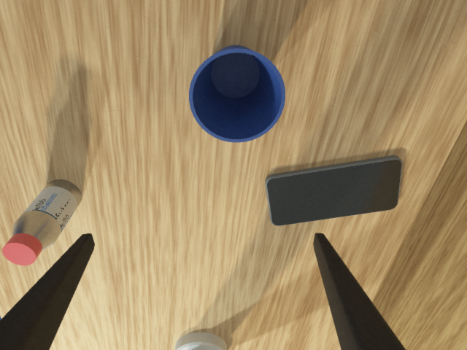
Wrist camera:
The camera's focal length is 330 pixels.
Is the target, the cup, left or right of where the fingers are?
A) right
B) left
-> A
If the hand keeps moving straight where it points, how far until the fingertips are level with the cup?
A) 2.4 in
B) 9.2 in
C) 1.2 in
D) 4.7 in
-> B
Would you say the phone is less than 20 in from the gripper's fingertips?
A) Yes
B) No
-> A
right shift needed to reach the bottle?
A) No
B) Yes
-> A
